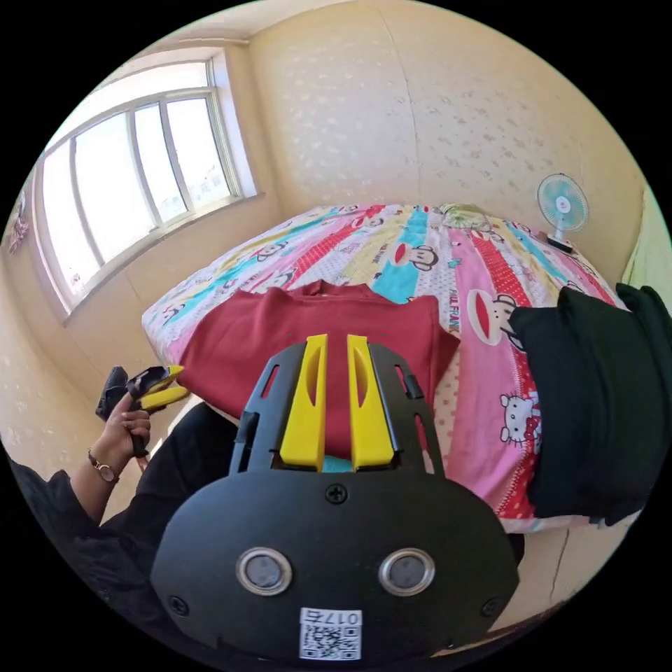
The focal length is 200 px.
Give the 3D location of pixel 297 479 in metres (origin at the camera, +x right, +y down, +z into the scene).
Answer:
(-0.011, 0.039, 0.047)

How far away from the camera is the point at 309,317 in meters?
0.362

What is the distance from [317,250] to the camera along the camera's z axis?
68.5 centimetres

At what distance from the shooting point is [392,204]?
3.951 feet

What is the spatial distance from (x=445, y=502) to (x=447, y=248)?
76.6cm

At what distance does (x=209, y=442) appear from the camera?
0.287 m

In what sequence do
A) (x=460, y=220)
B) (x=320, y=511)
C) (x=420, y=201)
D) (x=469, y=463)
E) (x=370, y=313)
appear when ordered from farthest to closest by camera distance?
(x=420, y=201)
(x=460, y=220)
(x=370, y=313)
(x=469, y=463)
(x=320, y=511)

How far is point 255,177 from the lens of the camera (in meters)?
1.226

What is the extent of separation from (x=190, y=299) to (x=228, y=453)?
594mm

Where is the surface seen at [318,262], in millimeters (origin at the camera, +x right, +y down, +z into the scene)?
(-59, -258, 601)

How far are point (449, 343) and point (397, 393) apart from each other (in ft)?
0.805

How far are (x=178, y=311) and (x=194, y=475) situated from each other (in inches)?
21.88

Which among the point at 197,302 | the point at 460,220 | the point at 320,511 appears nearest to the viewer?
the point at 320,511

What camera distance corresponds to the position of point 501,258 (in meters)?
0.501

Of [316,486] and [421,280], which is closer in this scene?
[316,486]

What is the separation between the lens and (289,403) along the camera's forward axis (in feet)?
0.251

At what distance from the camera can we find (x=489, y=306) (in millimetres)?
354

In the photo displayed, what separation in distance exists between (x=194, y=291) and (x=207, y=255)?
29.71 inches

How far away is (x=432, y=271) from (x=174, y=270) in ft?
4.772

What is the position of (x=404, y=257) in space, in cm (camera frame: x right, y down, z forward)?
(21.7, -27.1, 56.6)

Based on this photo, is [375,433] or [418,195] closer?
[375,433]

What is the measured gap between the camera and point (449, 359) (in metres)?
0.275

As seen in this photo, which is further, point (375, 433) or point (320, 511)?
point (375, 433)
